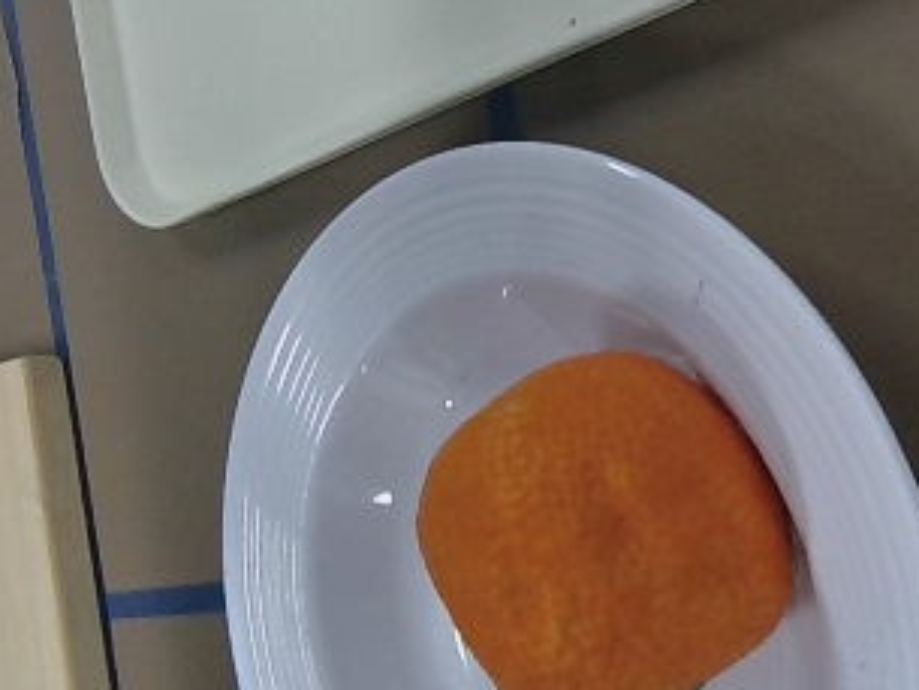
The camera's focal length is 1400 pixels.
Input: Poking the orange located at x=604, y=516 so it moves toward the image's vertical centre line: left or right side?
Output: right
Input: When the orange located at x=604, y=516 is dragged toward the photo's centre, which side of it leads, right or left?
Output: left
